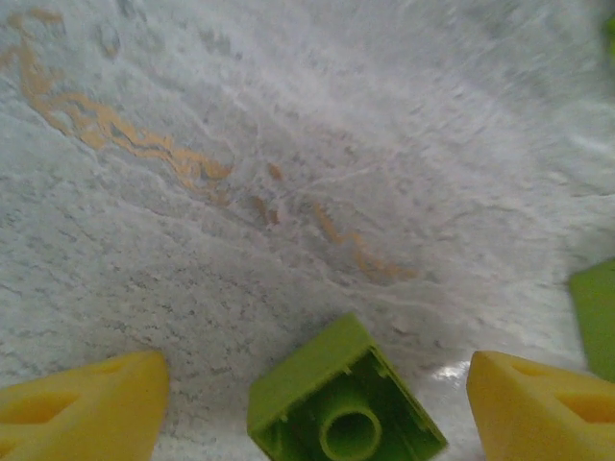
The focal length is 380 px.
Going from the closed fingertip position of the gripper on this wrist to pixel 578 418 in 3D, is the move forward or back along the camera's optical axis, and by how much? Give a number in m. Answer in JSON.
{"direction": "back", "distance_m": 0.033}

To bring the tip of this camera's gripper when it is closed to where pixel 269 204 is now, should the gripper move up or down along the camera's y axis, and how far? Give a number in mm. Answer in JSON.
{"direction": "up", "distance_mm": 42}

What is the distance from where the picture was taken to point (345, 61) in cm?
9.1

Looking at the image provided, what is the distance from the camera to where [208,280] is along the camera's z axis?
9.4 cm

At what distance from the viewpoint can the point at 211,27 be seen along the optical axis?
0.284 ft

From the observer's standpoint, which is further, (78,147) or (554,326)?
(554,326)

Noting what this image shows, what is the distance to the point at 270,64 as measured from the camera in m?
0.09

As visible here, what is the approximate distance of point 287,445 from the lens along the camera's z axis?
8.5 cm

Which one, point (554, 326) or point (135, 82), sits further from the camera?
point (554, 326)

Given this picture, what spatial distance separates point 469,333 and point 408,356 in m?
0.02

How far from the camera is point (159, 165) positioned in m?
0.09

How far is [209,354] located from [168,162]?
0.160ft

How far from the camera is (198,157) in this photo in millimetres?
90

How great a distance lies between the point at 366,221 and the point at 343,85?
0.112ft

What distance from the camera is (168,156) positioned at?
89mm

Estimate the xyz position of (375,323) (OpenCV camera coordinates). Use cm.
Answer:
(1.7, 2.5, 10.1)

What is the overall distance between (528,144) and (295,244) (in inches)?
2.67

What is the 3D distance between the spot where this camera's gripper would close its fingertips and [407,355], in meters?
0.03

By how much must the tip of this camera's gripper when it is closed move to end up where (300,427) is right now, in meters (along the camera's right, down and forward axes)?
(-0.004, 0.014, 0.000)

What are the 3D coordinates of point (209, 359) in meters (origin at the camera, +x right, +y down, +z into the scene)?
(-0.026, 0.033, 0.096)

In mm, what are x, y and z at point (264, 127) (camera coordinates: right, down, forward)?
(-11, -25, 91)

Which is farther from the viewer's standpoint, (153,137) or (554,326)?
(554,326)

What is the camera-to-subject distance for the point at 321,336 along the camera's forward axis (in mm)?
97

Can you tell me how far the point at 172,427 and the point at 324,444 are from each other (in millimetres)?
43

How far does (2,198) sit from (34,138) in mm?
16
